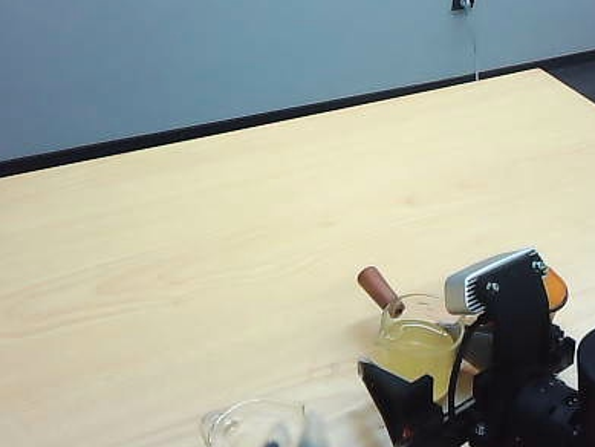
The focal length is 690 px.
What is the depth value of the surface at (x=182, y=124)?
84.0 inches

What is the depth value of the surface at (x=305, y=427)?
19.4 inches

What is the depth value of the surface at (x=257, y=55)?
82.2 inches

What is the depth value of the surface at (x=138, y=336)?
21.9 inches

